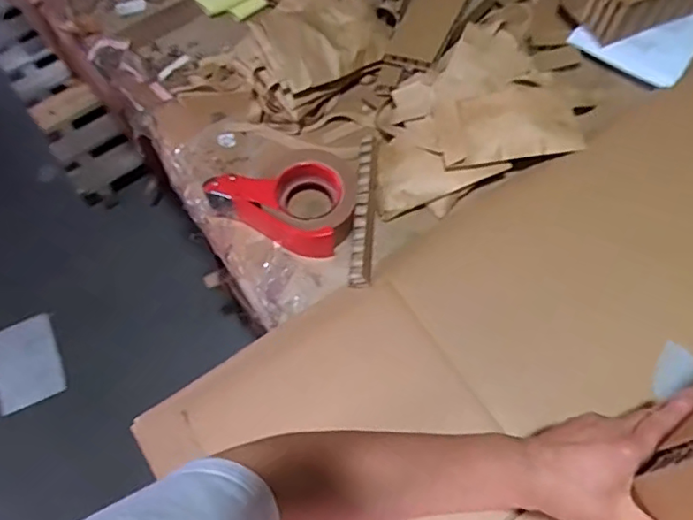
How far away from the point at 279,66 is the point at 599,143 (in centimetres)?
43.5

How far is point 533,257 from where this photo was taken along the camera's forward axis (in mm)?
791

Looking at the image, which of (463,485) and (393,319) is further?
(393,319)

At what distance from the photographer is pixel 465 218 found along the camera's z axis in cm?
76.5

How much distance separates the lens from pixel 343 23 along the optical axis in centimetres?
83.7

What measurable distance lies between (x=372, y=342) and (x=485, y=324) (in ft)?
0.71

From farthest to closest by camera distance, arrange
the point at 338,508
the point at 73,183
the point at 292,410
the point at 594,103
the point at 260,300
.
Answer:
the point at 73,183 > the point at 594,103 > the point at 260,300 > the point at 292,410 > the point at 338,508

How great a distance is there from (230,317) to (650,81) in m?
1.04

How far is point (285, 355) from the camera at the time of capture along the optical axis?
624 millimetres

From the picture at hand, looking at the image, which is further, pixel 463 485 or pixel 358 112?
pixel 358 112

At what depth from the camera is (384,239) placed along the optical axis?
0.75 meters

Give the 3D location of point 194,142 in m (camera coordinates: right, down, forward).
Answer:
(-0.215, -0.166, 0.851)

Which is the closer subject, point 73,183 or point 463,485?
point 463,485

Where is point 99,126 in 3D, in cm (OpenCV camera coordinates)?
(-76.3, -41.1, 185.5)

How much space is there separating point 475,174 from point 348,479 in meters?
0.48

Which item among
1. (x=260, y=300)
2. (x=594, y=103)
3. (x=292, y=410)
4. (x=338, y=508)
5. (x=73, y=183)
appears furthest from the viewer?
(x=73, y=183)

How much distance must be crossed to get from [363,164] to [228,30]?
19.09 inches

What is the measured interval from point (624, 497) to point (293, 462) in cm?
24.9

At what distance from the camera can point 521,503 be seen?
429 millimetres

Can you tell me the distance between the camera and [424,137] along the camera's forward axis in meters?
0.77

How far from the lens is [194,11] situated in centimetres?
107.9

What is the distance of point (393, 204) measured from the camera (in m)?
0.75

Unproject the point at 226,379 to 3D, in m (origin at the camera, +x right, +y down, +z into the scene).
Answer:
(-0.123, 0.123, 0.619)
